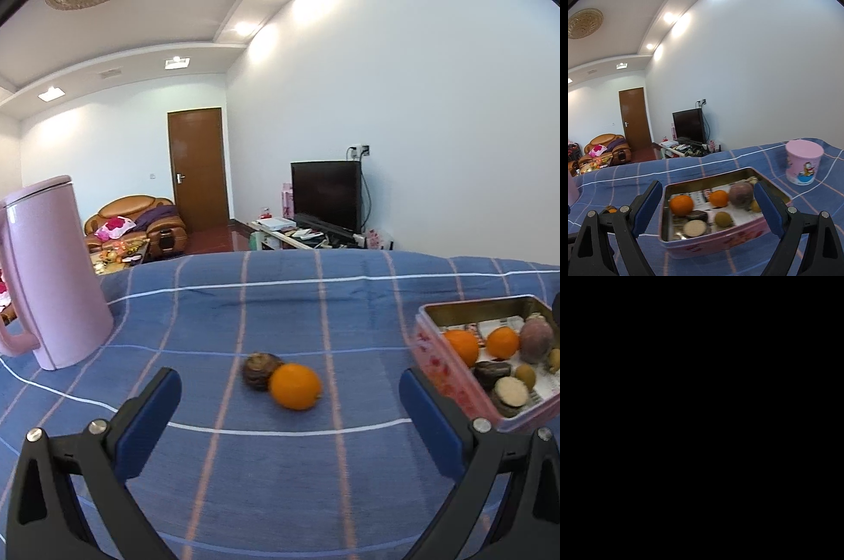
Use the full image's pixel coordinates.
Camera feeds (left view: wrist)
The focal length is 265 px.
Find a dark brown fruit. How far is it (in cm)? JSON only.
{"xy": [259, 371], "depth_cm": 21.1}
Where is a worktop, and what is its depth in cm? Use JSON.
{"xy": [297, 301], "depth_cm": 29.7}
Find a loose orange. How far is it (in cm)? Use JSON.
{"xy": [295, 386], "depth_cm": 18.5}
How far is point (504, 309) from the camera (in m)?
0.252
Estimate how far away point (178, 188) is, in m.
3.634
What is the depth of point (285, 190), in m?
2.246
